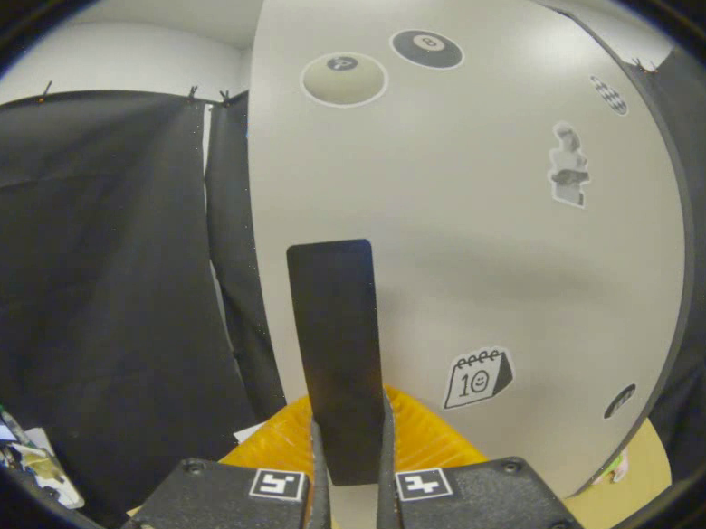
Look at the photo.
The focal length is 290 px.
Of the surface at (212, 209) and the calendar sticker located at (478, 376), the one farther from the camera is the surface at (212, 209).
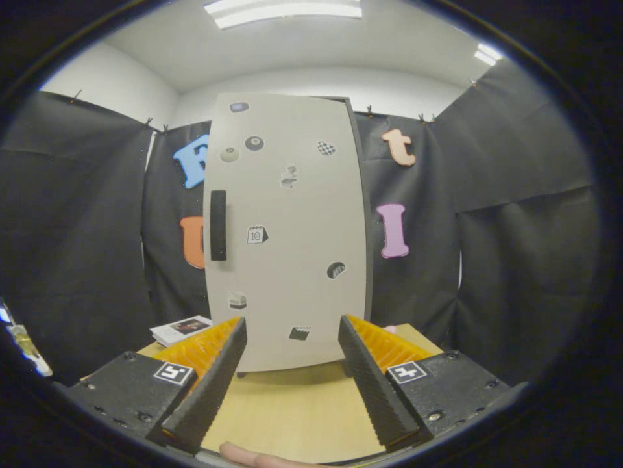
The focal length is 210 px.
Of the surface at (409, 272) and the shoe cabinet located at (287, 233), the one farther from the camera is the surface at (409, 272).
